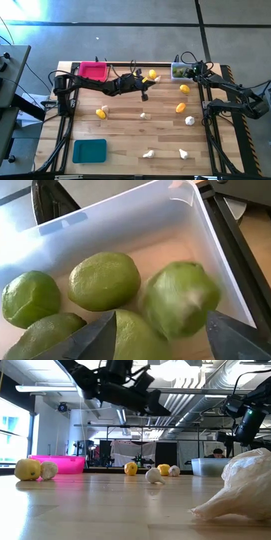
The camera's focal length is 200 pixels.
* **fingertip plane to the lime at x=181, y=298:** 1.8 centimeters
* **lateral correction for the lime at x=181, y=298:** right
